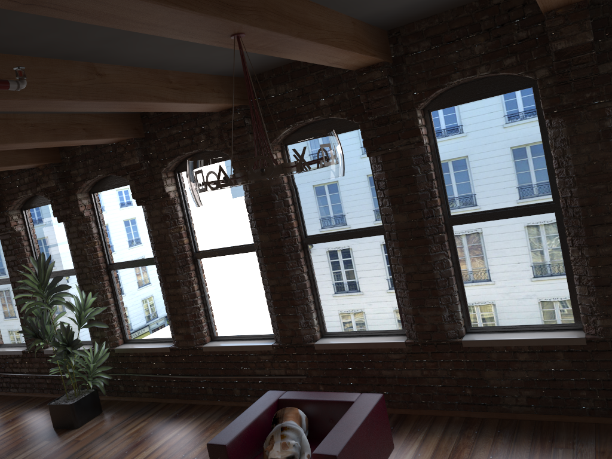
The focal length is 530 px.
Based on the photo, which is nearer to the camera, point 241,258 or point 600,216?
point 600,216

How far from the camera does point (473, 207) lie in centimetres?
454

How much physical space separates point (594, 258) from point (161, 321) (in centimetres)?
480

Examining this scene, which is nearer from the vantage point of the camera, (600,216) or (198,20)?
(198,20)

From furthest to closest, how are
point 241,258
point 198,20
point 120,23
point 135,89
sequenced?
point 241,258 → point 135,89 → point 198,20 → point 120,23

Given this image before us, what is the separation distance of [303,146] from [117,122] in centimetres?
379

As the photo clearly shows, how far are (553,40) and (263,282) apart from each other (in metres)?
3.46

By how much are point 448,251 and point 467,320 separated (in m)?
0.65

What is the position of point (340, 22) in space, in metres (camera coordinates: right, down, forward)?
(0.23, -1.24, 3.58)

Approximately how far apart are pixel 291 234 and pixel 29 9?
3659 millimetres

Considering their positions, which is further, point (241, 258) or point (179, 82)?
point (241, 258)

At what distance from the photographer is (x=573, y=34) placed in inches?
143

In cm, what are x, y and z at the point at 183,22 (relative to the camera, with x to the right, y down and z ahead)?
(-54, -80, 232)

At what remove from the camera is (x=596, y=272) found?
3990mm

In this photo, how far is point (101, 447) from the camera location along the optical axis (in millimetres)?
5537

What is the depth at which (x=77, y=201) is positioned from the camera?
21.6 feet

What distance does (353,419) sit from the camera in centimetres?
375

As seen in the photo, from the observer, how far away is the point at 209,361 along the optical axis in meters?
6.01

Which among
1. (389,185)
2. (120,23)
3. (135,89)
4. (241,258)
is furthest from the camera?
(241,258)

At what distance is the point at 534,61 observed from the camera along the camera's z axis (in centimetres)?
393

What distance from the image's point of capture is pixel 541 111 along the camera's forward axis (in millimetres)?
4141

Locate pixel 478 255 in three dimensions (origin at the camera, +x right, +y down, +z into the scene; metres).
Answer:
(1.48, 0.43, 4.55)

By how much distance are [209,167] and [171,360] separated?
4.51m
